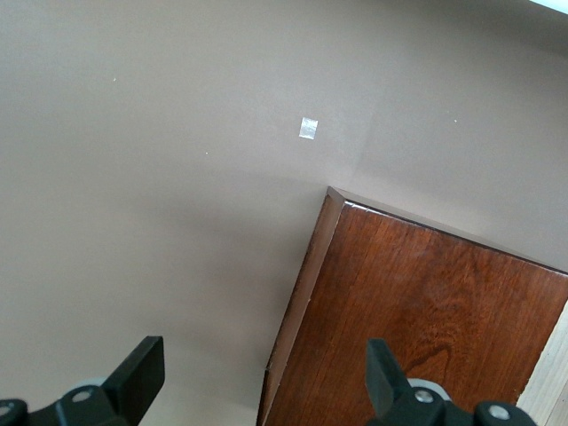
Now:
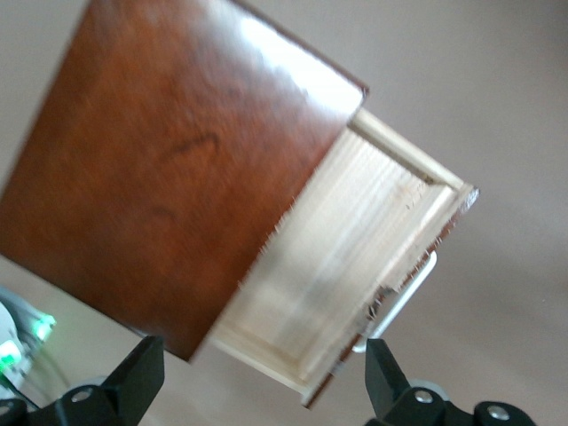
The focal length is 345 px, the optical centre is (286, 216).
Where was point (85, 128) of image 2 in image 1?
[331, 365]
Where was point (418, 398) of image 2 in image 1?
on the gripper
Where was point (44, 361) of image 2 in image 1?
out of view
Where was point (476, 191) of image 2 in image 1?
out of view
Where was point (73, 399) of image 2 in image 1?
on the gripper
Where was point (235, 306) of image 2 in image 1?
out of view
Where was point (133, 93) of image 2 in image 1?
[370, 329]
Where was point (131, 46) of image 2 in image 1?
[364, 293]
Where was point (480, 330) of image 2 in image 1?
out of view
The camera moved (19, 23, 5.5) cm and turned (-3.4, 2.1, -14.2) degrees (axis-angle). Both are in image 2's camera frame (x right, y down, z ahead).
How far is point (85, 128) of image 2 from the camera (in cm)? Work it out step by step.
In image 1: (331, 365)
Lens distortion: small
Without the rotation = (331, 365) rotated by (3.4, -2.1, 14.2) degrees = (283, 346)
Shift in y = 346 − 128 = 218 px
Pixels from centre = 346 − 216 = 130 px
Depth = (focal length × move down − pixels from centre × move ahead) / shift = (345 × 23 − 130 × 5.5) / 218 = (7935 − 715) / 218 = 7220 / 218 = 33.1 cm
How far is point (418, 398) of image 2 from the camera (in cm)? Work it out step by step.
In image 1: it moves with the camera, so can't triangulate
Estimated depth ≈ 10.2 cm
